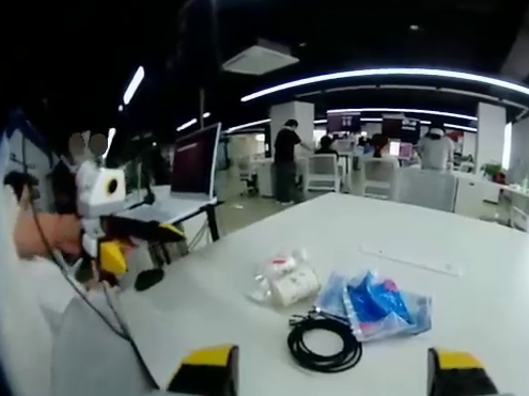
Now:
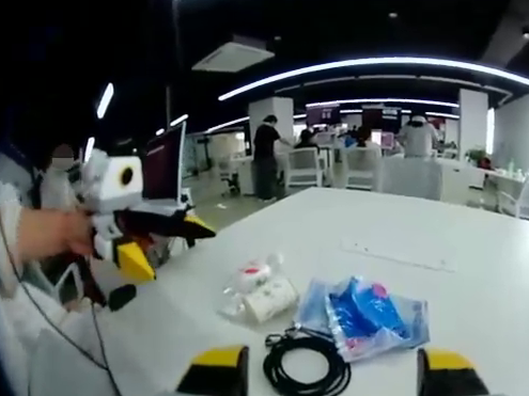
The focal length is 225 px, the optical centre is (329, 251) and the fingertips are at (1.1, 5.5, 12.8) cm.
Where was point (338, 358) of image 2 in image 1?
[351, 337]
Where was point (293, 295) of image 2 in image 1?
[315, 284]
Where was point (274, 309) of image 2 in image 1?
[298, 294]
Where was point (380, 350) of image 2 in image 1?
[388, 333]
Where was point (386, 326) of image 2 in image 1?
[394, 311]
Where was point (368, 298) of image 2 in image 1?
[380, 291]
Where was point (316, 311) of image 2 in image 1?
[335, 299]
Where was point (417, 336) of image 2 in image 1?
[421, 324]
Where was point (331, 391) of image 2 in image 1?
[345, 364]
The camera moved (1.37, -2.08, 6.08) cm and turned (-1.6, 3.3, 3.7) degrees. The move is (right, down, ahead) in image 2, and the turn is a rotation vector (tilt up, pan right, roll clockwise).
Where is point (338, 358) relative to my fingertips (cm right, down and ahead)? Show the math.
Same point in image 1: (351, 337)
Lens distortion: too large to triangulate
Depth ≈ 28.7 cm
Right of the camera ≈ 1.3 cm
Down from the camera ≈ 14.8 cm
Offset = (right, down, depth) - fingertips = (1.3, 14.8, 28.7) - (1.1, 5.5, 12.8) = (0.2, 9.3, 15.9) cm
Is that point where the fingertips would close? no
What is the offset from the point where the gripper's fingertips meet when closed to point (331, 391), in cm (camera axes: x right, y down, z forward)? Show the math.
Same point in image 1: (345, 364)
Lens distortion: too large to triangulate
Depth ≈ 24.2 cm
Right of the camera ≈ 0.3 cm
Down from the camera ≈ 17.5 cm
Offset = (right, down, depth) - fingertips = (0.3, 17.5, 24.2) - (1.1, 5.5, 12.8) = (-0.8, 12.0, 11.4) cm
Is that point where the fingertips would close? no
